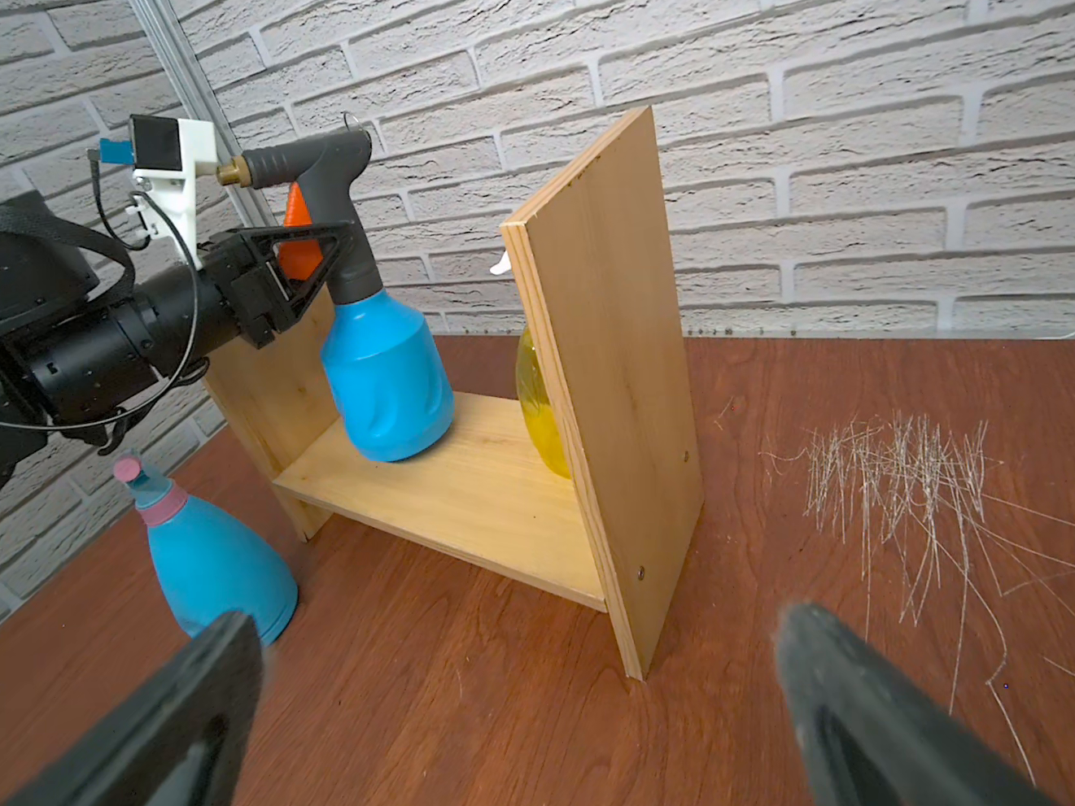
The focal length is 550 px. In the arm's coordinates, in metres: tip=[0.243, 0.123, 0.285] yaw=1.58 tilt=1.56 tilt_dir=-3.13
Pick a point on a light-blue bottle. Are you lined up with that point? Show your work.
Light-blue bottle: pixel (219, 566)
Where the gripper would land if lowered vertically: below the picture
Gap right in the picture: about -0.306 m
Gap up in the picture: about 0.239 m
Picture right, in the arm's axes = (cos(yaw), sin(yaw)) = (cos(1.58), sin(1.58)) = (-0.009, 1.000)
Picture up, in the arm's axes = (-sin(yaw), cos(yaw)) = (-1.000, -0.009)
Move = gap right * picture right + gap up * picture up = -0.306 * (-0.009, 1.000) + 0.239 * (-1.000, -0.009) = (-0.236, -0.308) m
Target = tip + move = (0.243, 0.123) + (-0.236, -0.308) = (0.007, -0.185) m
Length of the move = sqrt((-0.236)^2 + (-0.308)^2) = 0.388 m
Lined up (within 0.02 m)? 0.388 >= 0.02, so no
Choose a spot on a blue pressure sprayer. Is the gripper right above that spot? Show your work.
Blue pressure sprayer: pixel (392, 393)
Where the gripper would land if lowered vertically: below the picture
Gap right in the picture: about -0.158 m
Gap up in the picture: about 0.325 m
Picture right, in the arm's axes = (cos(yaw), sin(yaw)) = (cos(1.58), sin(1.58)) = (-0.009, 1.000)
Picture up, in the arm's axes = (-sin(yaw), cos(yaw)) = (-1.000, -0.009)
Move = gap right * picture right + gap up * picture up = -0.158 * (-0.009, 1.000) + 0.325 * (-1.000, -0.009) = (-0.324, -0.161) m
Target = tip + move = (0.243, 0.123) + (-0.324, -0.161) = (-0.081, -0.038) m
Length of the move = sqrt((-0.324)^2 + (-0.161)^2) = 0.362 m
Lined up (within 0.02 m)? 0.362 >= 0.02, so no
